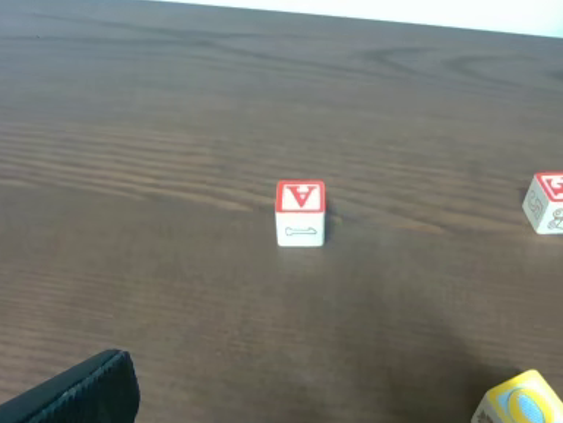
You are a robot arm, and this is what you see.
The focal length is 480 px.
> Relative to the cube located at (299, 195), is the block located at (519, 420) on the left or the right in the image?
right
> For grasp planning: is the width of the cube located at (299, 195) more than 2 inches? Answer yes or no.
no
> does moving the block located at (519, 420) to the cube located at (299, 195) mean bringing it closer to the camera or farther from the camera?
farther
